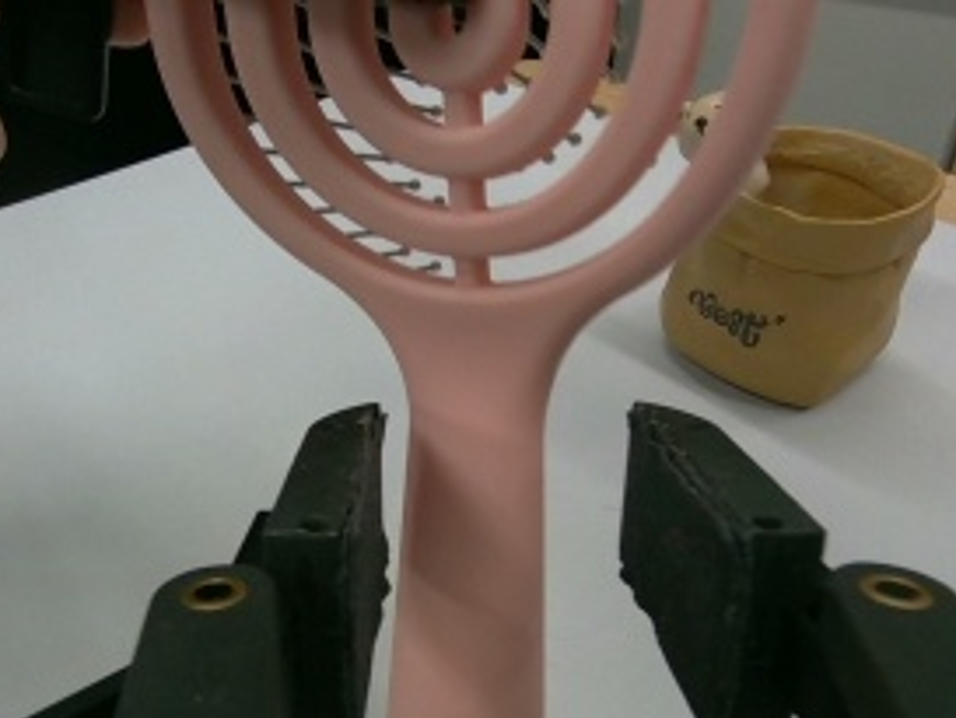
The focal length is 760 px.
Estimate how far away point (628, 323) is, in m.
0.332
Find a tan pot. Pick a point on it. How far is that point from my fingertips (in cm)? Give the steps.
Where the fingertips would meet: at (500, 464), depth ≈ 11.2 cm
Tan pot: at (782, 288), depth ≈ 25.0 cm
Ahead = object depth − fingertip depth = 25.0 − 11.2 = 13.8 cm
Right of the fingertips ≈ 10.4 cm
Down from the fingertips ≈ -5.0 cm
Distance = √(ahead² + right² + down²) = √(13.8² + 10.4² + (-5.0)²) = 18.0 cm
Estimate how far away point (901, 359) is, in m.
0.296
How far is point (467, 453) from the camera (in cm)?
9.6
